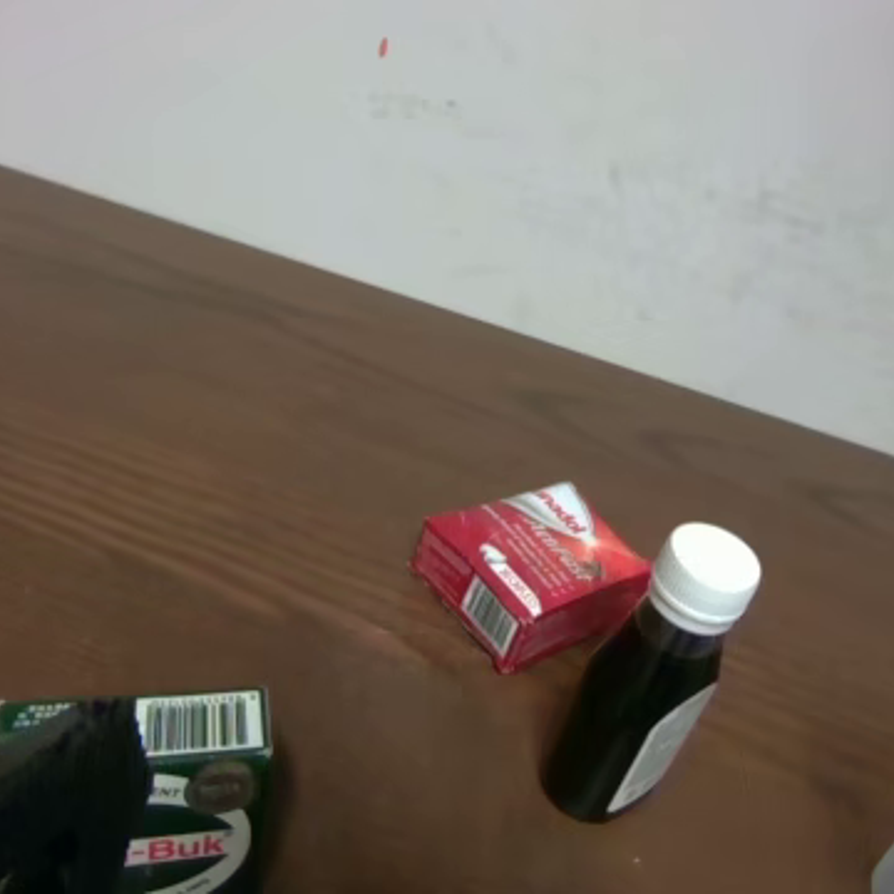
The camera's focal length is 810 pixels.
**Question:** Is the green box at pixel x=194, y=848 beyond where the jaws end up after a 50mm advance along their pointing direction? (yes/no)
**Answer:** yes

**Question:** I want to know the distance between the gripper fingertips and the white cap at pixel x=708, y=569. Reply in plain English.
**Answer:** Close to 160mm.

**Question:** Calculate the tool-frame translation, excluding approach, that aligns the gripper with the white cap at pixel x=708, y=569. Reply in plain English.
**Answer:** Shift 61mm to the right and 67mm down.

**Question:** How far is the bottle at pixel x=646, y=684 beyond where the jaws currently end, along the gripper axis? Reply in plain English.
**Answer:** 127mm more.

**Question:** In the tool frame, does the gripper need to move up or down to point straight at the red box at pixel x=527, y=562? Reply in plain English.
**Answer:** Shift down.

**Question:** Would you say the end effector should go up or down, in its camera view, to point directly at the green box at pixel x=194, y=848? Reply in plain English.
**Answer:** Down from the camera's view.

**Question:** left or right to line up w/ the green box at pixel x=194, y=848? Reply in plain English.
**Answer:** Should be left.

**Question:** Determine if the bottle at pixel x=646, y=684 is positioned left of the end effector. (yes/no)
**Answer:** no

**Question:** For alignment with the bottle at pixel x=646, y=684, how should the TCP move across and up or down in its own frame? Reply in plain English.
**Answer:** Shift 45mm to the right and 108mm down.

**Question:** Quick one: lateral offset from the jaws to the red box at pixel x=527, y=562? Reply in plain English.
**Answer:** My estimate is 9mm to the right.

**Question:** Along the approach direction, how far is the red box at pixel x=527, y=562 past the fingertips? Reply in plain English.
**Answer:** 211mm more.

